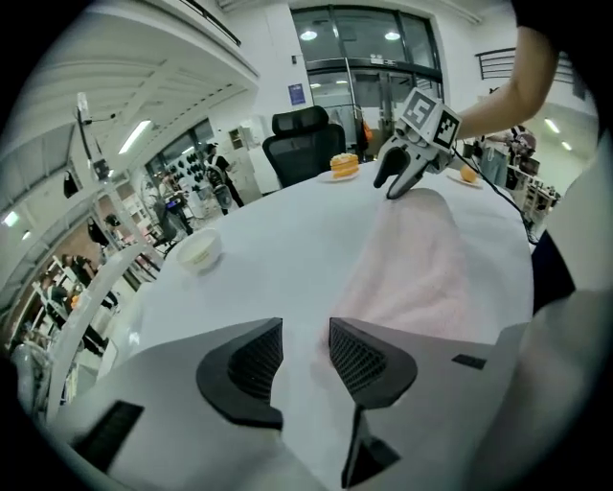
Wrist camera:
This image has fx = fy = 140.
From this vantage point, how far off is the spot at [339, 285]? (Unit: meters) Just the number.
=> 0.17
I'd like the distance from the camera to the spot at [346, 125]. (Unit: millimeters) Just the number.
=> 2671
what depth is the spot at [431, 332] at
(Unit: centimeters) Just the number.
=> 10
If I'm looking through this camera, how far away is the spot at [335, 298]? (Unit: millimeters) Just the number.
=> 158
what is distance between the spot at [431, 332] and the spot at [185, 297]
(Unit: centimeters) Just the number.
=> 35
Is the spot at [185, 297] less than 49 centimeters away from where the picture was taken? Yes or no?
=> yes
